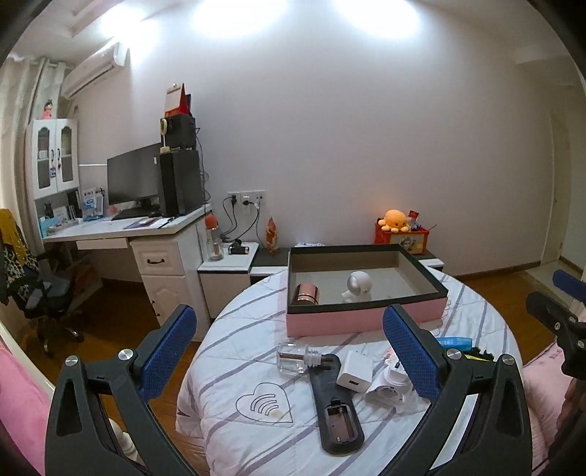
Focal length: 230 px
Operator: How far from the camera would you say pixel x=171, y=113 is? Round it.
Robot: 1.0 m or so.
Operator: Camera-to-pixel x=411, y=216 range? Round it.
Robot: Close to 1.4 m.
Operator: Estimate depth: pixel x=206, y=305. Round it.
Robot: Approximately 1.3 m.
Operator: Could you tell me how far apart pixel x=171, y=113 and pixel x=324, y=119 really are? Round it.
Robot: The distance is about 0.9 m.
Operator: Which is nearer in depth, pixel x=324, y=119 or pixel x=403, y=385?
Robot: Pixel x=403, y=385 is the nearer one.
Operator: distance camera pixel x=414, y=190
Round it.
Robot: 1.4 m.
